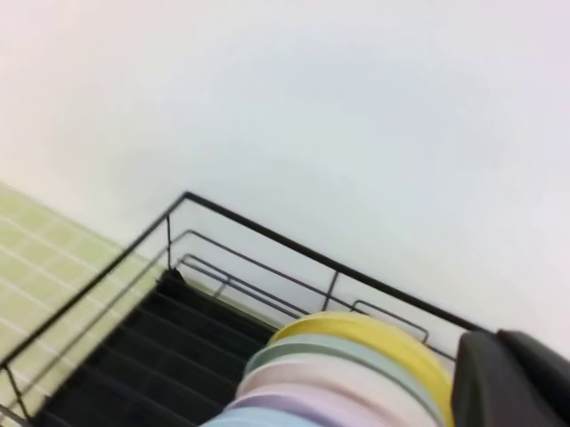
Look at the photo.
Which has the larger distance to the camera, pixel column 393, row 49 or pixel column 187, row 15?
Pixel column 187, row 15
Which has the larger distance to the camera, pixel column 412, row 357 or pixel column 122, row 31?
Pixel column 122, row 31
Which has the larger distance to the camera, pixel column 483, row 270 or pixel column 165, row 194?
Pixel column 165, row 194
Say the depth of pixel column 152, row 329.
Around 61.3 centimeters
